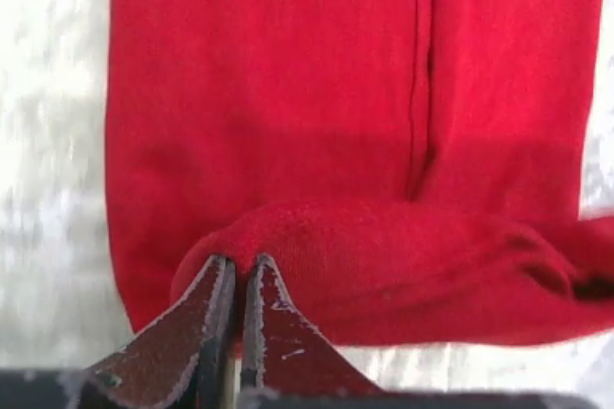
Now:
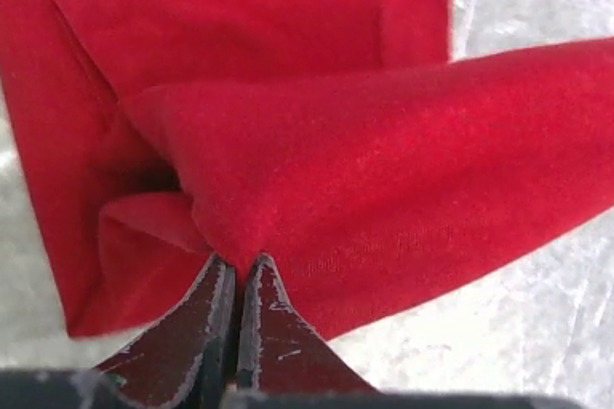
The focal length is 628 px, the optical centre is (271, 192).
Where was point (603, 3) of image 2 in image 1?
out of view
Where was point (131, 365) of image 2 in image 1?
on the gripper
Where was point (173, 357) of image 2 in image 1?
on the gripper
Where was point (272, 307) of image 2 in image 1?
on the gripper
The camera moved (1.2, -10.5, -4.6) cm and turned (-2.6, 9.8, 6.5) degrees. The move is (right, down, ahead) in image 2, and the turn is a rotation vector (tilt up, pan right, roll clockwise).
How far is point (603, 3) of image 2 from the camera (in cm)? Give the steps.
In image 1: out of view, so can't triangulate
Depth by eye ≈ 52.2 cm
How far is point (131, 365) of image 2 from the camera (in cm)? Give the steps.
In image 1: it moves with the camera, so can't triangulate
Depth by eye ≈ 8.1 cm
